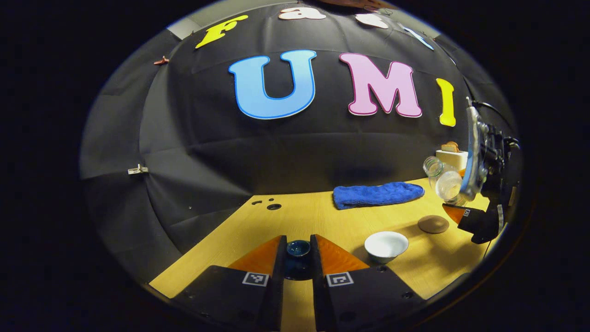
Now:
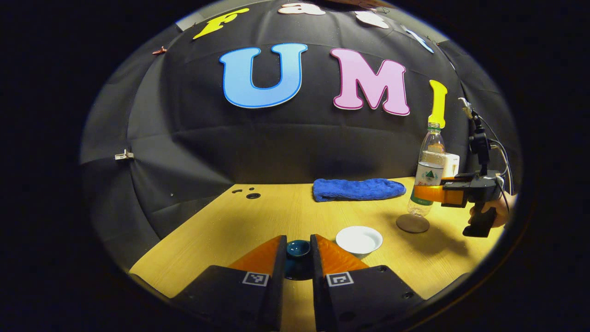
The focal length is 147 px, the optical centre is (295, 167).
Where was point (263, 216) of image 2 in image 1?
[286, 227]
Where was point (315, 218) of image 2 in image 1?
[338, 226]
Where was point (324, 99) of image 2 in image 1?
[339, 106]
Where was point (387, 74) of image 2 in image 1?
[396, 76]
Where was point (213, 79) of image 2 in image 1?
[224, 90]
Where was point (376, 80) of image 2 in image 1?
[387, 83]
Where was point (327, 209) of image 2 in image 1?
[349, 216]
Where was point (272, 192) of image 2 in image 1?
[293, 201]
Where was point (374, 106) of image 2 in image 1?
[388, 110]
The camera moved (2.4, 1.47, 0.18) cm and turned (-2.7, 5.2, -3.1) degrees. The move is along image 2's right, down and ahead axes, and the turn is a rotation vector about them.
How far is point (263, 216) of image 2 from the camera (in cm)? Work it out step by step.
Match in image 1: (286, 227)
Lens distortion: too large to triangulate
Estimated depth: about 38.8 cm
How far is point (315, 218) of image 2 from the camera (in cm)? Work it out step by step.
Match in image 1: (338, 226)
Lens distortion: too large to triangulate
Estimated depth: about 37.0 cm
